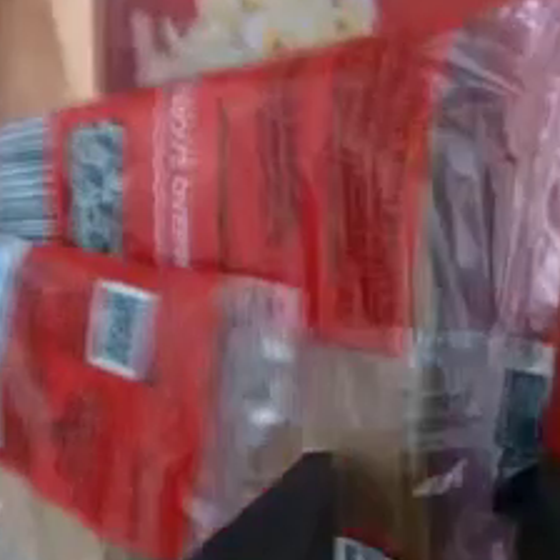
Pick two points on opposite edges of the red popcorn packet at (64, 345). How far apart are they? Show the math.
Real size ≈ 4.3 cm
Edge pixels: (37, 495), (81, 253)
Size in the image = √((81 - 37)² + (495 - 253)²) = 246 px
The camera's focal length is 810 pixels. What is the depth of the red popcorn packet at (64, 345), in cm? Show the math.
Depth = focal length · real size / size in the image = 810 · 4.3 / 246 = 14.2 cm
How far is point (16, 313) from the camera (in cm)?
14.8
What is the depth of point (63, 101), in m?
0.174
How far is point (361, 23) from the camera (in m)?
0.116
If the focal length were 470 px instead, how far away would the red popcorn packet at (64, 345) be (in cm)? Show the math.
Depth = focal length · real size / size in the image = 470 · 4.3 / 246 = 8.2 cm
